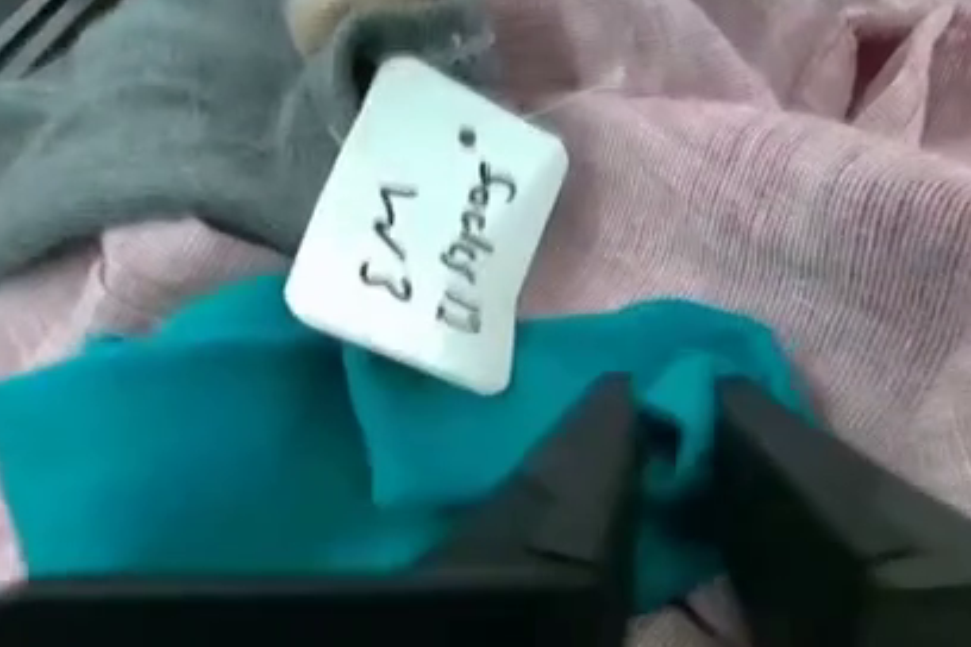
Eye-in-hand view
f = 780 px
Q: On a mirror-reversed display of this view, which side of the white tag @ <422, 217> would the teal sock @ <660, 386> show up on, left or right?
A: left
Q: If the image is turned a quarter turn clockwise, does the white tag @ <422, 217> end up higher or lower than the teal sock @ <660, 386>?
A: higher
Q: Which side of the fabric @ <674, 462> would you tap to send it away from the middle of the picture, left or right?
A: left
